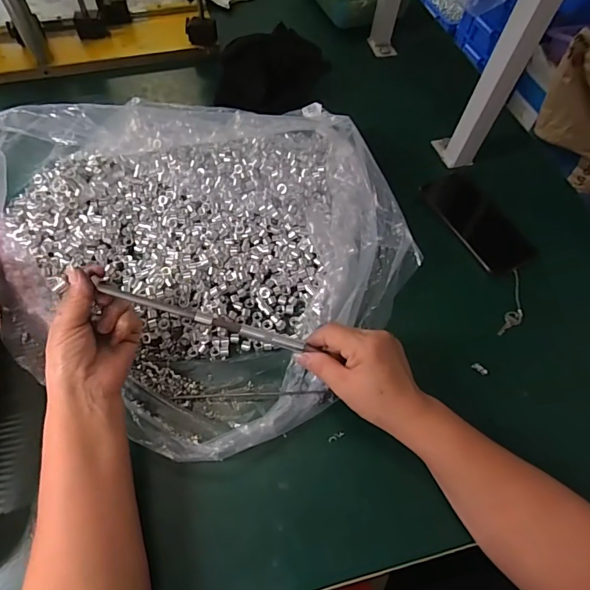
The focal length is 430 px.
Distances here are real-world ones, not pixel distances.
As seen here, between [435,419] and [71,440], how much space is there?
0.305 m

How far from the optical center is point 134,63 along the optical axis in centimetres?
71.2

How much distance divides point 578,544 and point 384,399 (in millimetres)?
172

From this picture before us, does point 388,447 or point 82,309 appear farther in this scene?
point 388,447

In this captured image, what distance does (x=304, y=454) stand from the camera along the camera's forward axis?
1.421 ft

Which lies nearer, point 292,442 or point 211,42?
point 292,442

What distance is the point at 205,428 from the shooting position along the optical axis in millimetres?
428

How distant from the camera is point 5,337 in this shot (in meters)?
0.454

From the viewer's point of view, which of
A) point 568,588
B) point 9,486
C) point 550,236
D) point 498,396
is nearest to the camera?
point 568,588

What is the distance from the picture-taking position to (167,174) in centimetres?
55.5

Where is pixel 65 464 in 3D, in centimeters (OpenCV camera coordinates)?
(-18.2, 13.3, 34.3)

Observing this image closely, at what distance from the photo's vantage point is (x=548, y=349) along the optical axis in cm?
57.1

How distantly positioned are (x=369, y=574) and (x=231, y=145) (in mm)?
503

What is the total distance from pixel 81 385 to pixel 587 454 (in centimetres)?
59.9

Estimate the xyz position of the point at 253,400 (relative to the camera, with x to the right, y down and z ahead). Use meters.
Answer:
(-0.044, 0.107, 0.453)

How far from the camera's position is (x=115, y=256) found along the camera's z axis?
1.706 feet

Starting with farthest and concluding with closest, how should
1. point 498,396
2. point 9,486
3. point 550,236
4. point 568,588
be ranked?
point 498,396
point 550,236
point 9,486
point 568,588

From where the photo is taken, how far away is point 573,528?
35.5cm

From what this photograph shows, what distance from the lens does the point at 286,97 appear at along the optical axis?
26.99 inches

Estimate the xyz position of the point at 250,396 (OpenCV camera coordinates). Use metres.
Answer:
(-0.047, 0.104, 0.454)

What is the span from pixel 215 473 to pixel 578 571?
29.9 cm

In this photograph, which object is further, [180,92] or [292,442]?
[180,92]

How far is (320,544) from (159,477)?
0.517 feet
